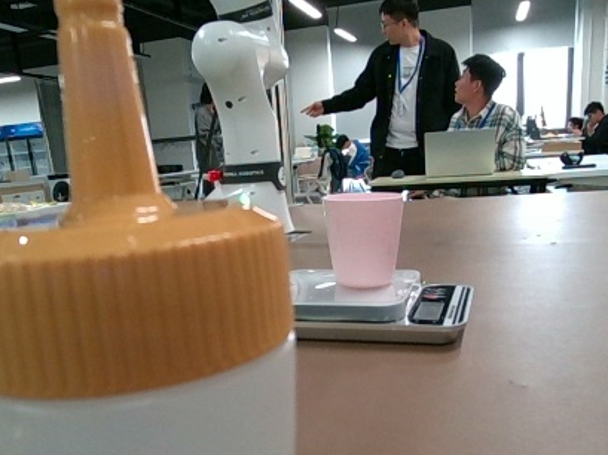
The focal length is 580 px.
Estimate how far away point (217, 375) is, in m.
0.086
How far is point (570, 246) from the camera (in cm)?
87.4
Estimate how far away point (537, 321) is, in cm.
53.4
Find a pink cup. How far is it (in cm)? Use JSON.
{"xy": [364, 222], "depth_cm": 51.3}
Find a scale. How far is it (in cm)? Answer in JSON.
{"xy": [408, 311], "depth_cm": 52.0}
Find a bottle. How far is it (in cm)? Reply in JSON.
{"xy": [124, 336], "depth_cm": 8.0}
